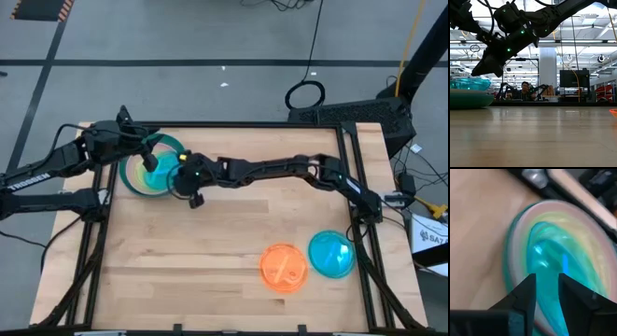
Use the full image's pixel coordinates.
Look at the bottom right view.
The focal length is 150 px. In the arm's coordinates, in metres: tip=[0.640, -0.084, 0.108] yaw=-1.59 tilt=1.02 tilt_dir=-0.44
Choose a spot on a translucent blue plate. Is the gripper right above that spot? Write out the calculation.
Translucent blue plate: at (545, 252)
Where the gripper would land: (494, 304)
Error right in the picture ~ 0.041 m
Error up in the picture ~ 0.062 m
Picture right, in the arm's axes = (cos(yaw), sin(yaw)) = (cos(-1.59), sin(-1.59)) = (-0.019, -1.000)
Picture up, in the arm's axes = (-sin(yaw), cos(yaw)) = (1.000, -0.019)
Move = error right * picture right + error up * picture up = 0.041 * (-0.019, -1.000) + 0.062 * (1.000, -0.019) = (0.061, -0.042) m
Target = tip + move = (0.640, -0.084) + (0.061, -0.042) = (0.701, -0.126) m
Distance to move = sqrt(0.061**2 + (-0.042)**2) = 0.074 m
Lined up (within 0.02 m)? 0.074 >= 0.02, so no
